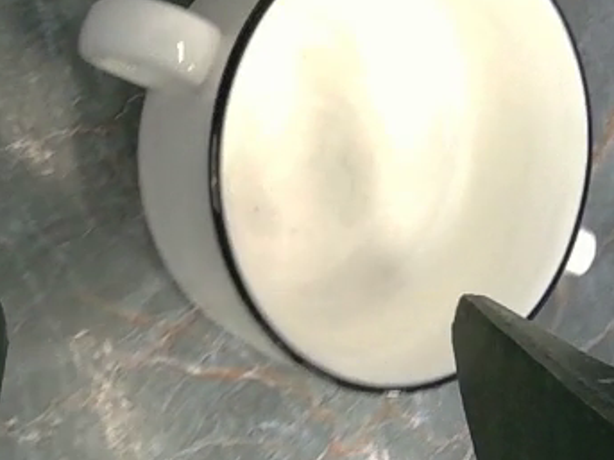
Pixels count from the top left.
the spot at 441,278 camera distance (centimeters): 20.9
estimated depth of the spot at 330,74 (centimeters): 20.9
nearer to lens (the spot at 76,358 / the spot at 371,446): spot at 76,358
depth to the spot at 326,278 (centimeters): 21.9
